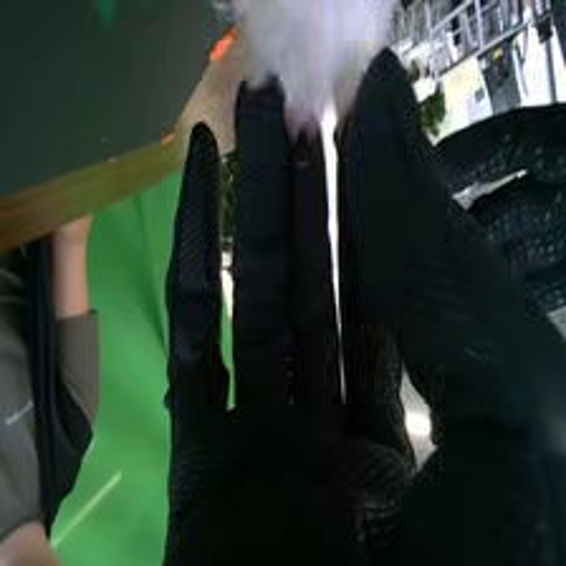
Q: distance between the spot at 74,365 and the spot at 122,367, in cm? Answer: ~52 cm
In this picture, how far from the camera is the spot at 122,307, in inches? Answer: The spot at 122,307 sits about 44 in away.
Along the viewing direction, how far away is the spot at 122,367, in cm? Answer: The spot at 122,367 sits about 113 cm away.
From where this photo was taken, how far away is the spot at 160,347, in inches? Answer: It's 49 in away.
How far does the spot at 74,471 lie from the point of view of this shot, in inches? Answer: Somewhere near 26 in.
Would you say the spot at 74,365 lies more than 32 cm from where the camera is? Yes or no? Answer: yes
